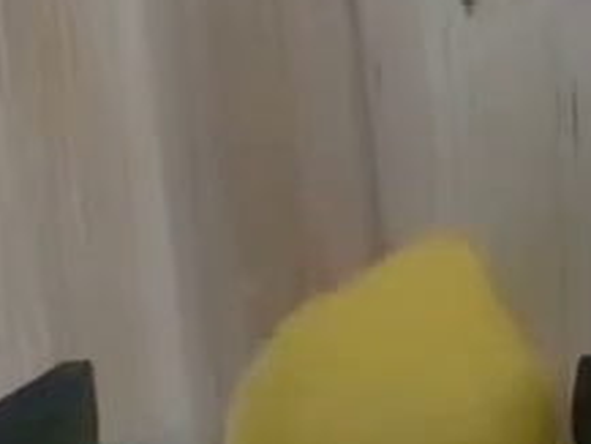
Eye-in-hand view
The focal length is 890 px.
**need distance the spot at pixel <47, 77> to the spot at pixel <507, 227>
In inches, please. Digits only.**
3.1

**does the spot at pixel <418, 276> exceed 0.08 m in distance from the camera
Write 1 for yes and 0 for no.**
1

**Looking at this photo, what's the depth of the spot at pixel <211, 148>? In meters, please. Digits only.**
0.141

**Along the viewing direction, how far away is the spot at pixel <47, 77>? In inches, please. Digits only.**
5.8

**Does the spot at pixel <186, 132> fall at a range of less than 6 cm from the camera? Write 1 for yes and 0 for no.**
0

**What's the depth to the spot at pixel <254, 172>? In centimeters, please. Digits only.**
14.0

